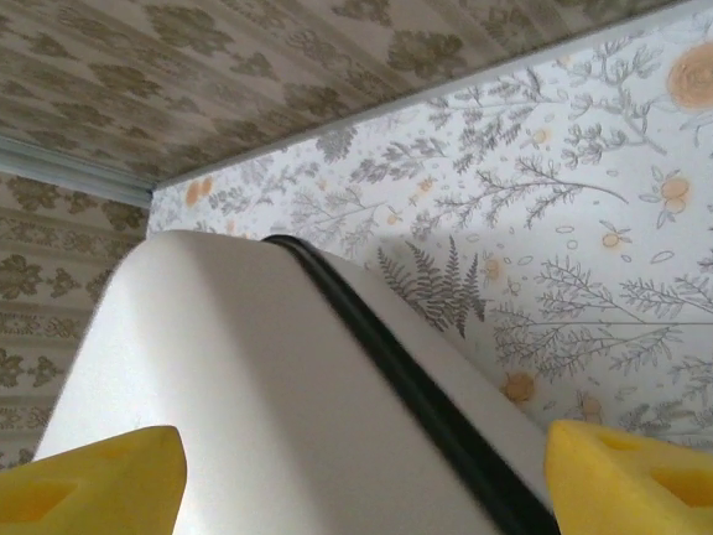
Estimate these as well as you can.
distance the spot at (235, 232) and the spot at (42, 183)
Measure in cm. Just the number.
40.0

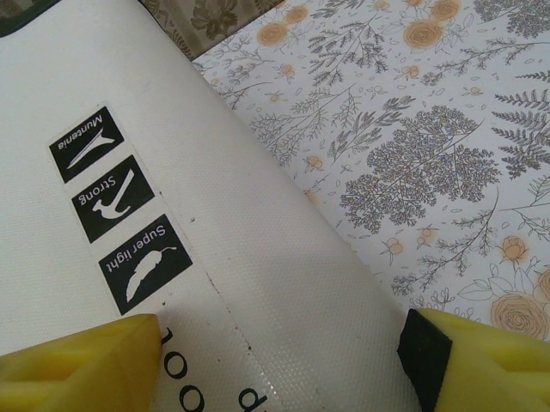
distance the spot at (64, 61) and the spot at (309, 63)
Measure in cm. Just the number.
29.8

